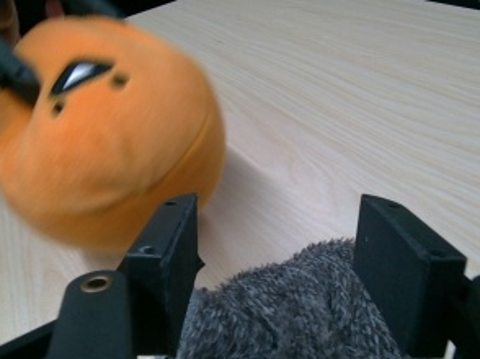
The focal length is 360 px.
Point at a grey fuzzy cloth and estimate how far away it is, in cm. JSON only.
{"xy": [284, 330], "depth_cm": 14.2}
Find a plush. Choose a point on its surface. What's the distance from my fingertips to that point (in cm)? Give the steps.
Where the fingertips would meet: pixel (270, 221), depth: about 11.2 cm
Plush: pixel (115, 147), depth: about 14.3 cm
Ahead = object depth - fingertip depth = 14.3 - 11.2 = 3.1 cm
Right of the fingertips: about -6.0 cm
Down from the fingertips: about -2.8 cm
Straight-line distance = sqrt(ahead^2 + right^2 + down^2) = sqrt(3.1^2 + (-6.0)^2 + (-2.8)^2) = 7.3 cm
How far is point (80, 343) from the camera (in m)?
0.053
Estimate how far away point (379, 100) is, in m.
0.309
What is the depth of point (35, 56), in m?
0.163
